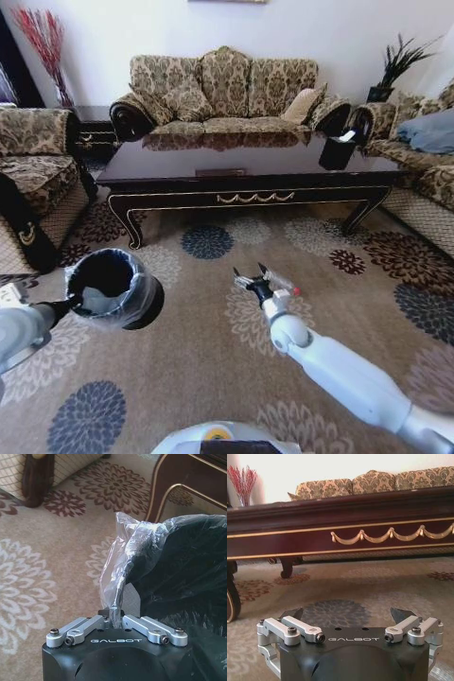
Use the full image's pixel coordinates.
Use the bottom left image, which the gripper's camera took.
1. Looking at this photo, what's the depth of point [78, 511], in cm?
92.8
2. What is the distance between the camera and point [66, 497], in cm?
96.1
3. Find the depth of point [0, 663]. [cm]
46.2
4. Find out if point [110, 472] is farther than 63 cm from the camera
yes
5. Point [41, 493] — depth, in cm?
80.8
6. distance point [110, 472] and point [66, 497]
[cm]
47.6
